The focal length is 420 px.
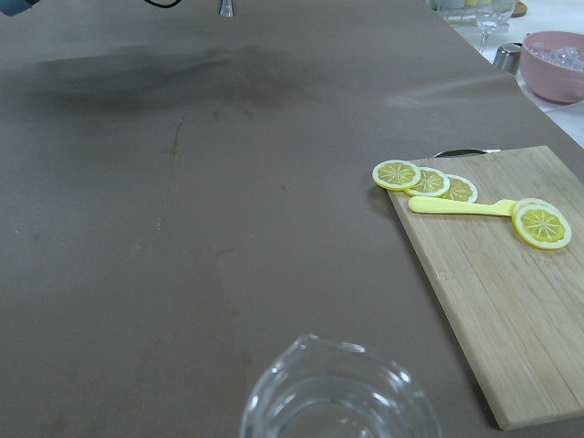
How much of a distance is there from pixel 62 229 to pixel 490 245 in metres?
0.48

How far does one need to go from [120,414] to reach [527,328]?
361 millimetres

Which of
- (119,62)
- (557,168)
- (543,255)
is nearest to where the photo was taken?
(543,255)

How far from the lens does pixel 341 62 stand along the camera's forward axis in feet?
2.61

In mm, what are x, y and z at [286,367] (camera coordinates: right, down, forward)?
(-6, 131, 368)

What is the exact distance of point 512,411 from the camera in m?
0.33

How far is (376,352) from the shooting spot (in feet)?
1.26

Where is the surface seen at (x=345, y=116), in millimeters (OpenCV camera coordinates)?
(82, -159, 663)

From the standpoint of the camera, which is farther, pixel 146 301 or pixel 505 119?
pixel 505 119

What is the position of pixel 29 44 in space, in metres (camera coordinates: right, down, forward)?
(-0.536, -0.353, 0.854)

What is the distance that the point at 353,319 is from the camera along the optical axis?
16.06 inches

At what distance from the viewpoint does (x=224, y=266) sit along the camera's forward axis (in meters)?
0.45

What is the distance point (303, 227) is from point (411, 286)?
0.14 m

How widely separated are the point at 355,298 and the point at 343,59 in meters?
0.54

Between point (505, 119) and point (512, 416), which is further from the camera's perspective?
point (505, 119)

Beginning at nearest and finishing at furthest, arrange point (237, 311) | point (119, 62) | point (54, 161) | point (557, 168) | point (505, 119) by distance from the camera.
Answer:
1. point (237, 311)
2. point (557, 168)
3. point (54, 161)
4. point (505, 119)
5. point (119, 62)

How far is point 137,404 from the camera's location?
0.35 metres

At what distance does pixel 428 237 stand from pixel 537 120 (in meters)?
0.35

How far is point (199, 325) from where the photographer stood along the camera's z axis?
0.40 meters

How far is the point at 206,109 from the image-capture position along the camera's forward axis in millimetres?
679

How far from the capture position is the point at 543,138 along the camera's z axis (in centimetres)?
61.9

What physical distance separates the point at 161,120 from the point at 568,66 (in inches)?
32.23
